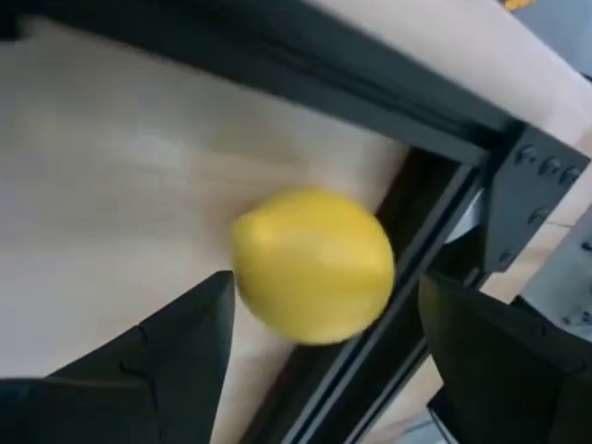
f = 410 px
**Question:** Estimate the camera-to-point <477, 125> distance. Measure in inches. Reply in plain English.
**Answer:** About 5.3 inches from the camera.

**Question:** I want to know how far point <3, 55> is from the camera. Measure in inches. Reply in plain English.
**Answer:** That's 3.2 inches.

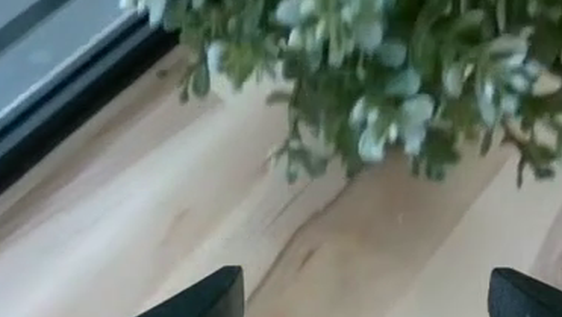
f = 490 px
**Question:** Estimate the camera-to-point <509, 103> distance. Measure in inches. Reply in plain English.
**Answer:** About 3.8 inches from the camera.

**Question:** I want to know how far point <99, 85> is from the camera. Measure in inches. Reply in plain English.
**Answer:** That's 10.7 inches.

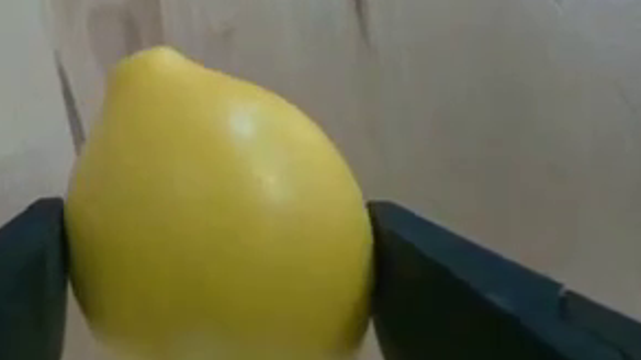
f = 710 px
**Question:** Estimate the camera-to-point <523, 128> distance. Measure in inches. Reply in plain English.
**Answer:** About 5.4 inches from the camera.

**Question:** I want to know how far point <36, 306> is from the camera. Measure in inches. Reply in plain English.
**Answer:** That's 3.1 inches.

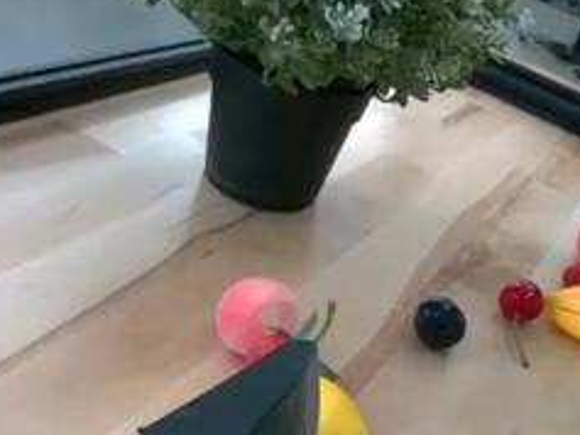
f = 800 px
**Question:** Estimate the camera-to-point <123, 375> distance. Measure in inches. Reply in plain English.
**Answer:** About 13.2 inches from the camera.

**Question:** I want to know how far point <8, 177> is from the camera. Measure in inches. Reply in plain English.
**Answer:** That's 17.6 inches.

